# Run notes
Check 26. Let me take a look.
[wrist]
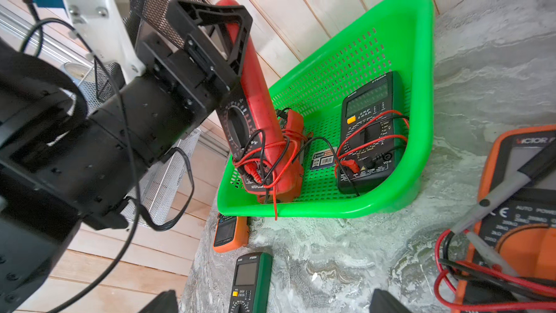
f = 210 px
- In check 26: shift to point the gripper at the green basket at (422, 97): 12.4 centimetres right, then 7.1 centimetres up.
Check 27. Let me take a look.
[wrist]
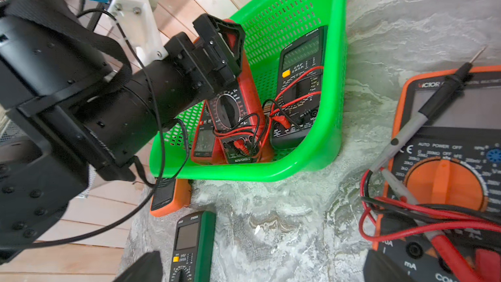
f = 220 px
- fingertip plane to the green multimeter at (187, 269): 16.0 centimetres.
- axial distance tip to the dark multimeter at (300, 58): 26.7 centimetres.
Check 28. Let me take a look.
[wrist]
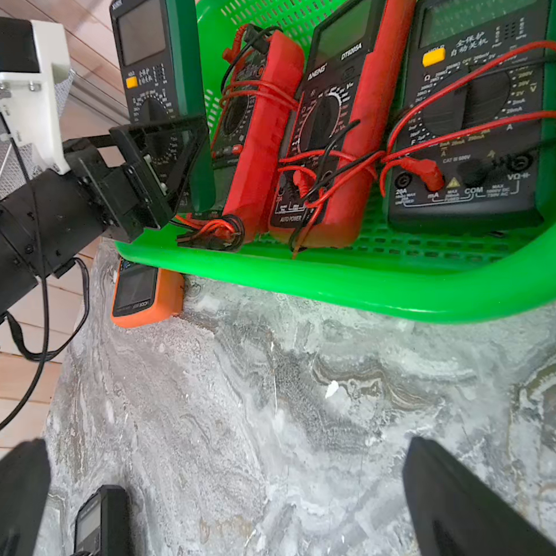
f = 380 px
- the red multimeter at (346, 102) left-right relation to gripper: Right.
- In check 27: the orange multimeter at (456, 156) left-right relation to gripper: Right.
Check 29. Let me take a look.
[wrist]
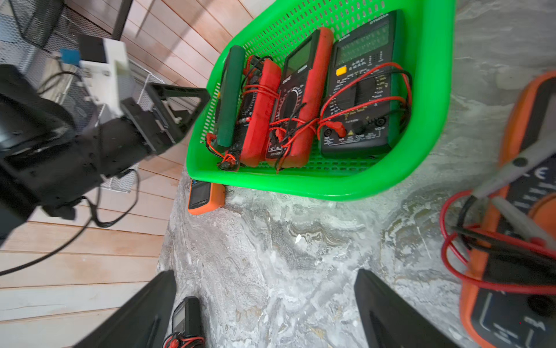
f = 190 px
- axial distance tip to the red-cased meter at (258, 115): 25.8 centimetres.
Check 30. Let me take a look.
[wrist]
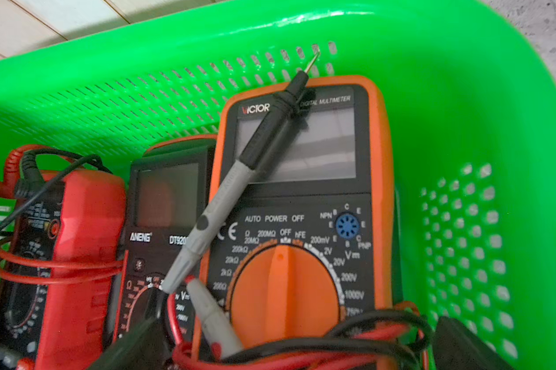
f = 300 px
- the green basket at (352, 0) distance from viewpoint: 11.3 centimetres.
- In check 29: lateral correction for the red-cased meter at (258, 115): Left.
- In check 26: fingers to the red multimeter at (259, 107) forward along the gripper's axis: 17.8 centimetres.
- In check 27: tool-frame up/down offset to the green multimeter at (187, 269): 23.4 centimetres down.
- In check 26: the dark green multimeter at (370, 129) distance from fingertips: 25.0 centimetres.
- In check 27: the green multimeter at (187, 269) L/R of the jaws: Left.
